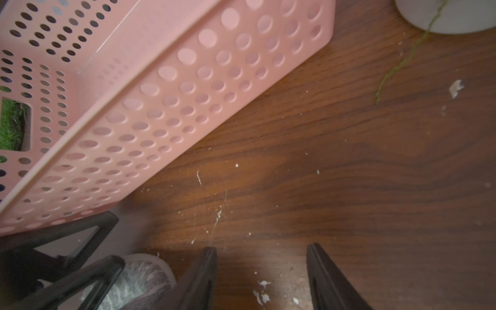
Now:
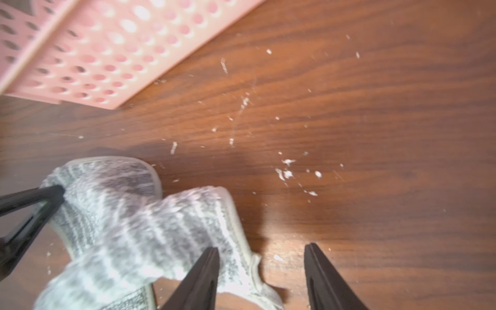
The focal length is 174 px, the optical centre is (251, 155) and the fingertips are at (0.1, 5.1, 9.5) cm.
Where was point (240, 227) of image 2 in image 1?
out of view
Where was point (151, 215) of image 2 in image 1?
out of view
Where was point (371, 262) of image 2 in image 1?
out of view
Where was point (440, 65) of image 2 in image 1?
[401, 185]
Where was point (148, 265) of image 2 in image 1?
out of view
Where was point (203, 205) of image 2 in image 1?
out of view
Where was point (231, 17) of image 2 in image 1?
[204, 132]
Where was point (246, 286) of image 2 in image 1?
out of view
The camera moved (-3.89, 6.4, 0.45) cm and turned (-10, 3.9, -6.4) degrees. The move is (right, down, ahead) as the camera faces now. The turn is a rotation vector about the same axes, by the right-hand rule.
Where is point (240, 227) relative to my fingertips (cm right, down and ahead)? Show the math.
In image 1: out of view, so can't triangulate
Estimated depth ≈ 13.0 cm
Right of the camera ≈ -0.9 cm
Down from the camera ≈ 5.0 cm
Offset = (right, down, depth) - fingertips = (-0.9, 5.0, 13.0) - (0.1, 5.1, 9.5) = (-1.0, -0.1, 3.5) cm
Between the fingers? no
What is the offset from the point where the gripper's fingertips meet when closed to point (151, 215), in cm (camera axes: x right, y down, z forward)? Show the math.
In image 1: out of view, so can't triangulate
Estimated depth ≈ 12.9 cm
Right of the camera ≈ -7.5 cm
Down from the camera ≈ 4.2 cm
Offset = (right, down, depth) - fingertips = (-7.5, 4.2, 12.9) - (0.1, 5.1, 9.5) = (-7.6, -0.9, 3.4) cm
Between the fingers? no
